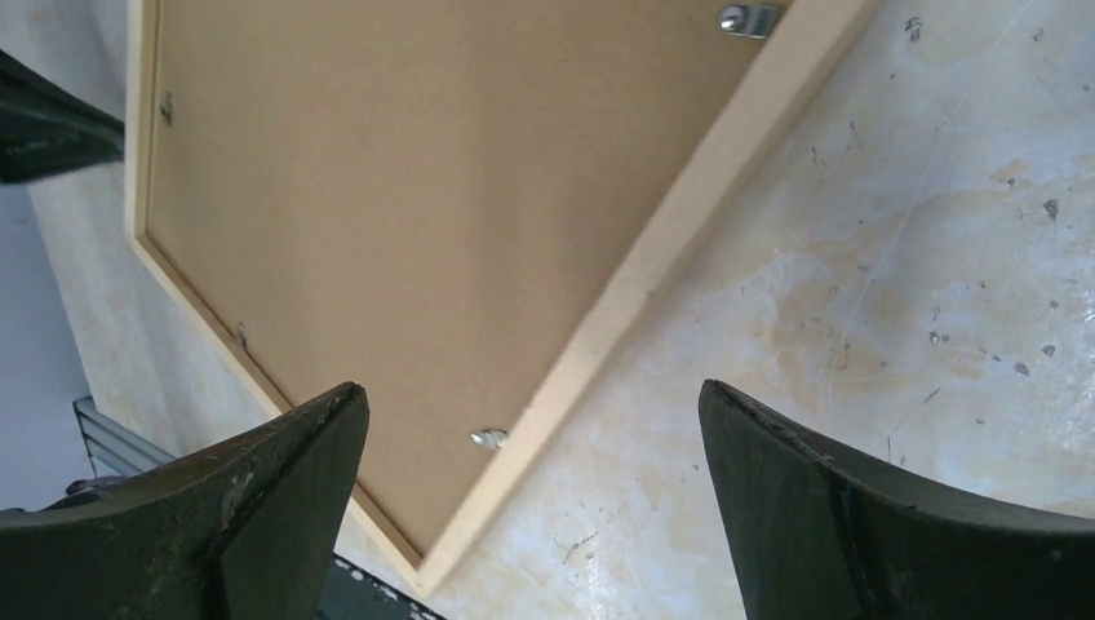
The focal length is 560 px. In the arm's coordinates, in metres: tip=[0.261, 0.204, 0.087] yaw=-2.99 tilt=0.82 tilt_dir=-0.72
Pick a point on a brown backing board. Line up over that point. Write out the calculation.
Brown backing board: at (404, 209)
Where the gripper would land: (647, 327)
Offset right in the picture ≈ -0.122 m
Offset up in the picture ≈ 0.036 m
Picture right, in the arm's axes = (cos(yaw), sin(yaw)) = (cos(-2.99), sin(-2.99)) = (-0.989, -0.151)
Picture up, in the arm's axes = (-sin(yaw), cos(yaw)) = (0.151, -0.989)
Move = offset right × picture right + offset up × picture up = -0.122 × (-0.989, -0.151) + 0.036 × (0.151, -0.989) = (0.126, -0.017) m
Goal = tip + move = (0.261, 0.204) + (0.126, -0.017) = (0.387, 0.187) m
Distance to move = √(0.126² + (-0.017)²) = 0.127 m
Lined up already (within 0.02 m)? 0.127 ≥ 0.02, so no
